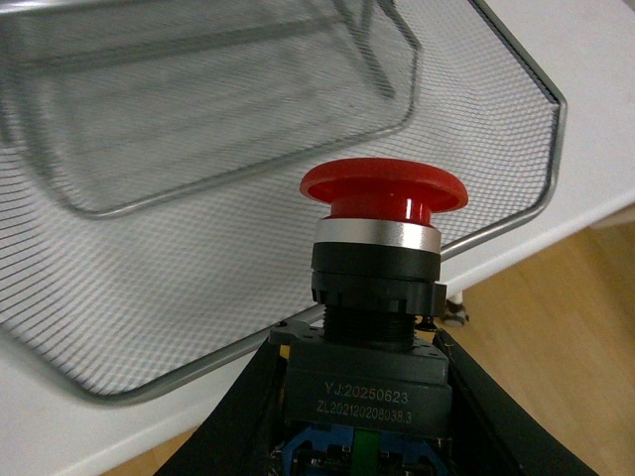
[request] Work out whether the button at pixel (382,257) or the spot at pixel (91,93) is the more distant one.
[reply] spot at pixel (91,93)
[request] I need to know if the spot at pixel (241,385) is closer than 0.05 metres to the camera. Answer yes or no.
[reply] no
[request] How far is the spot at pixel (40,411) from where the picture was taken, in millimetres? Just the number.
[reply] 209
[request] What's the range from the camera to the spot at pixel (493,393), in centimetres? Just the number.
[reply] 7.4
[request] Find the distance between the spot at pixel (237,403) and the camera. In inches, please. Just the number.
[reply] 2.8
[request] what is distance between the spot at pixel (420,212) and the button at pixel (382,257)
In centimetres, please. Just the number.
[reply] 1.4
